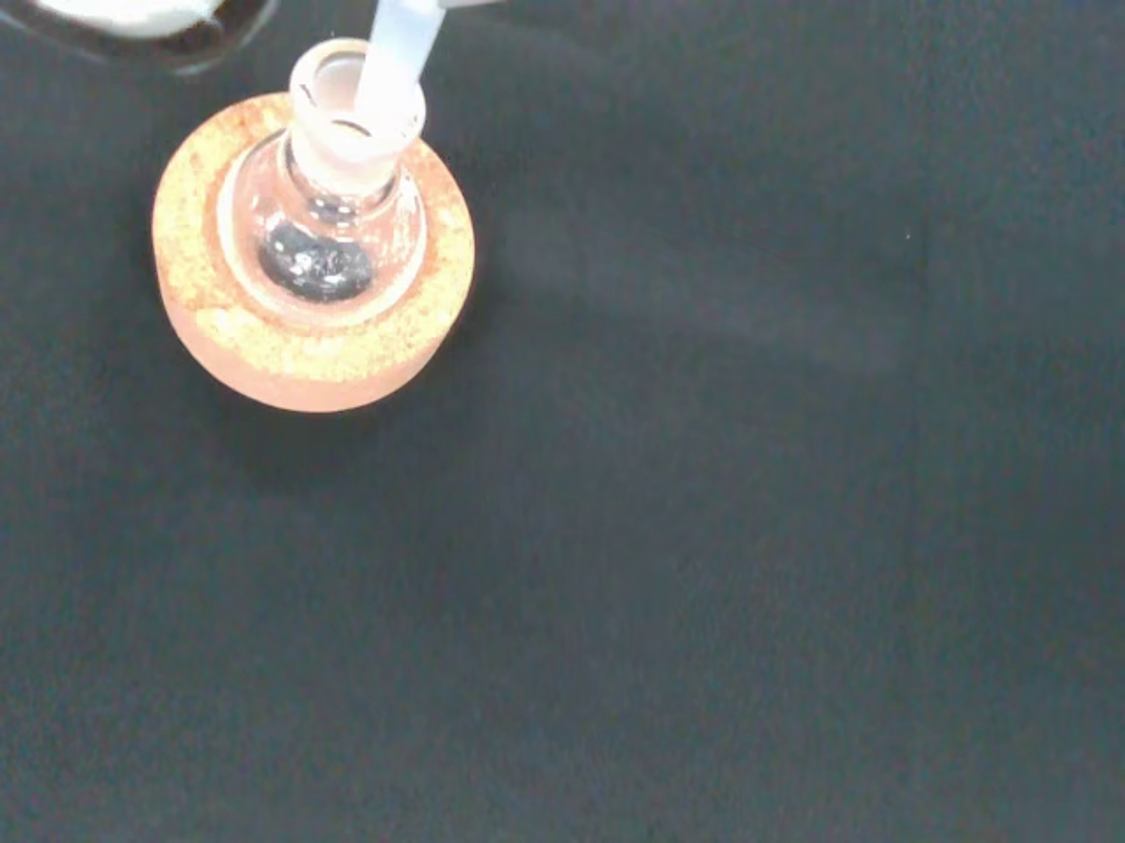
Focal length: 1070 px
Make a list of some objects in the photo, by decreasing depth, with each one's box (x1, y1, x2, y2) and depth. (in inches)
dark round bowl: [0, 0, 278, 74], 12.0 in
round cork ring: [153, 95, 475, 413], 10.4 in
clear glass flask: [216, 39, 427, 327], 9.8 in

